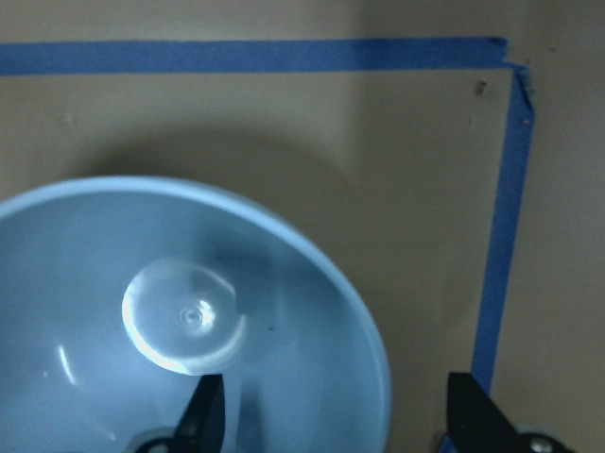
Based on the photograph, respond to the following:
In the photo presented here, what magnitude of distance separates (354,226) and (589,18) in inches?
4.21

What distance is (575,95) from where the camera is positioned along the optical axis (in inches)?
6.11

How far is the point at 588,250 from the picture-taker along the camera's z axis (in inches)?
6.85

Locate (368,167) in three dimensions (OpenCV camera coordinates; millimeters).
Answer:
(23, -22, 161)

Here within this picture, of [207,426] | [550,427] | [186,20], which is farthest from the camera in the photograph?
[550,427]

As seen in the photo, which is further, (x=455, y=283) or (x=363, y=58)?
(x=455, y=283)

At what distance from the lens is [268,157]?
0.524 feet

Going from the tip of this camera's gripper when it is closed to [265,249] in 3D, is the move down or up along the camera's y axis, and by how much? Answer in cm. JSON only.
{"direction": "up", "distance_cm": 5.0}

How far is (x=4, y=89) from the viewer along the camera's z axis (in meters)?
0.150

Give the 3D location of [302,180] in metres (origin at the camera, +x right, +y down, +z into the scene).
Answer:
(-0.001, -0.017, 0.163)

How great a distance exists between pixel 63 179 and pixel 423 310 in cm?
14.9

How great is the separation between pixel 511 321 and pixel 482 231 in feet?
0.144

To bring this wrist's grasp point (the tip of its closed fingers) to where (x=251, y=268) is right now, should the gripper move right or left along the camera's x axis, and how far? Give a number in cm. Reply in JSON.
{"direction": "left", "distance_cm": 3.2}

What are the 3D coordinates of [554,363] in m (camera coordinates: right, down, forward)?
(0.109, 0.061, 0.191)

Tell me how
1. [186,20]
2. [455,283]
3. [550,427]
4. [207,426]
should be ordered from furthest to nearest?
1. [550,427]
2. [455,283]
3. [186,20]
4. [207,426]

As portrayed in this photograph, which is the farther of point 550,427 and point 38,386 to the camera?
point 550,427

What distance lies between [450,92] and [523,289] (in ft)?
0.282

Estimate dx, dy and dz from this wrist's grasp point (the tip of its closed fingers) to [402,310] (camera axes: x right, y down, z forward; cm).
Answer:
(2.8, -2.3, 2.0)

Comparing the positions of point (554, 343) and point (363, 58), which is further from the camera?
point (554, 343)

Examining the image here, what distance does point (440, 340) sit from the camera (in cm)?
18.5

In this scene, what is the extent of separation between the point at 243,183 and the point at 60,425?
111 millimetres

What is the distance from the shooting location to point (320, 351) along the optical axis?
0.165 meters

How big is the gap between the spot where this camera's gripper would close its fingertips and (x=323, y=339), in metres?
0.017

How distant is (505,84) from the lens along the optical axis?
0.153 m

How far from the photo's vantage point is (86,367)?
0.165 m

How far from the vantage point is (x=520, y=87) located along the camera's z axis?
154 mm

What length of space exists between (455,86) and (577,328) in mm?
117
